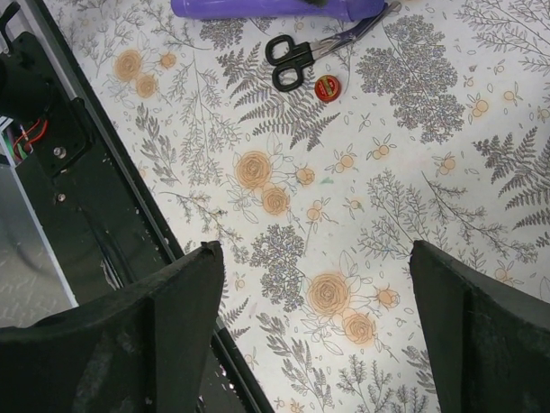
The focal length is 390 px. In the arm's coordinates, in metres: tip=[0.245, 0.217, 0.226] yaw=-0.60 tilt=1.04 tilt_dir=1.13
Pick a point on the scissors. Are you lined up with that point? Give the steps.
Scissors: at (308, 51)
Spot straight below the gripper: (383, 254)
Offset right in the image ≈ -0.069 m
Offset up in the image ≈ 0.206 m
Image right, in the arm's axes = (cos(yaw), sin(yaw)) = (cos(-0.60), sin(-0.60)) = (0.825, -0.565)
Image up, in the arm's axes = (-sin(yaw), cos(yaw)) = (0.565, 0.825)
Move = offset right × image right + offset up × image up = -0.069 × (0.825, -0.565) + 0.206 × (0.565, 0.825) = (0.059, 0.209) m
New position = tip + move = (0.245, 0.217) + (0.059, 0.209) = (0.304, 0.426) m
Length of the move = √(0.059² + 0.209²) = 0.217 m
Lined up (within 0.02 m)? 0.217 ≥ 0.02, so no
